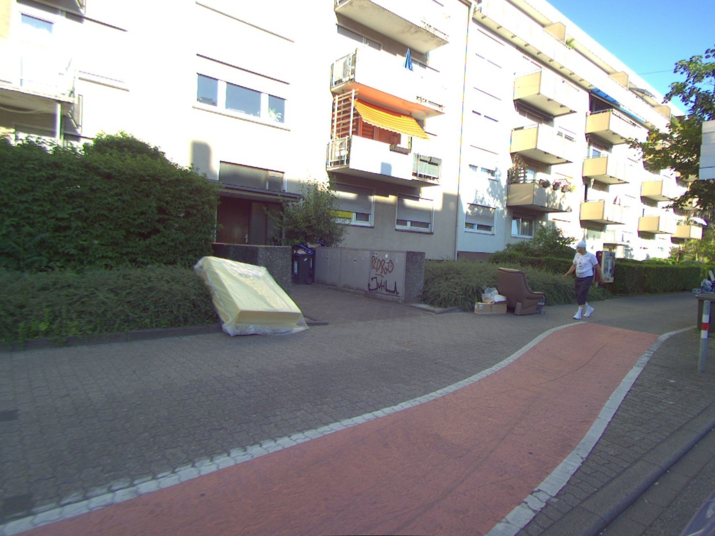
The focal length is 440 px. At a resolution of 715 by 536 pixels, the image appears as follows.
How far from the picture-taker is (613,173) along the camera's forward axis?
91.4 feet

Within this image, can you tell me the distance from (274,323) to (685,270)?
1966 centimetres

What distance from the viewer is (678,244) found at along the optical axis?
112 feet

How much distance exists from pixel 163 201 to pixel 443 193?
1408cm

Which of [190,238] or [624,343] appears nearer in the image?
[624,343]

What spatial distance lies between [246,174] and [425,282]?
6.69 meters

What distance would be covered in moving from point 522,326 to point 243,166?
960cm

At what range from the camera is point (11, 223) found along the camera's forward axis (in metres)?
6.93

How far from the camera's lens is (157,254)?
827 cm

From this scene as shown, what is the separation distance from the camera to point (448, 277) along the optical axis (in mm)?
10895

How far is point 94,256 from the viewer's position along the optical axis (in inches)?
303

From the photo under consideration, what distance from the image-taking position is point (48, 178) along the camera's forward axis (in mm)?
7113

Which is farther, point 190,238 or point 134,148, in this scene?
point 134,148

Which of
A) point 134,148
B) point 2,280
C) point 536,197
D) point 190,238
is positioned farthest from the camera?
point 536,197

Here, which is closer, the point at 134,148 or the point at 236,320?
the point at 236,320

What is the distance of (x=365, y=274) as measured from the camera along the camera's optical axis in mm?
11267

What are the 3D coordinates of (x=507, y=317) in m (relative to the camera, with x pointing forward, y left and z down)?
(8.99, -3.09, 0.98)

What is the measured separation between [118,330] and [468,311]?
21.6 feet

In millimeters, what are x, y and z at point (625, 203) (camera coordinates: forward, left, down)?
(28558, -17759, -4116)

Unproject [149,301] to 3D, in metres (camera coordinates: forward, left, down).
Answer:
(6.07, 2.77, 0.43)

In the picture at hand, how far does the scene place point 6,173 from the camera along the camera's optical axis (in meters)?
6.86

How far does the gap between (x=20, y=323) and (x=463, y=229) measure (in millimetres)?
18232

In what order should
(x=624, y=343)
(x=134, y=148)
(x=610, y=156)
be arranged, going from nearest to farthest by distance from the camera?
(x=624, y=343), (x=134, y=148), (x=610, y=156)
